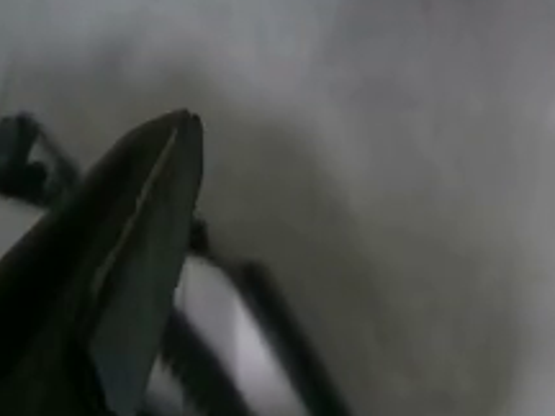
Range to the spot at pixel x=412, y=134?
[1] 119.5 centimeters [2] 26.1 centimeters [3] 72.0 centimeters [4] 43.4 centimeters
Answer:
3
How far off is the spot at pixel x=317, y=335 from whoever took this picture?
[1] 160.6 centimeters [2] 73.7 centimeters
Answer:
2
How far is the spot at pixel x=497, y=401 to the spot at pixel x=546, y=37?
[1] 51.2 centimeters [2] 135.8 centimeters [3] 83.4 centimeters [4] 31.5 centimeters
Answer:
4
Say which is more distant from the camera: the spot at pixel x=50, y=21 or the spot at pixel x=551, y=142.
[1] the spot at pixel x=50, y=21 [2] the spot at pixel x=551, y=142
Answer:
1
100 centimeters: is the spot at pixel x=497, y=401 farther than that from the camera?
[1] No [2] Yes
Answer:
1
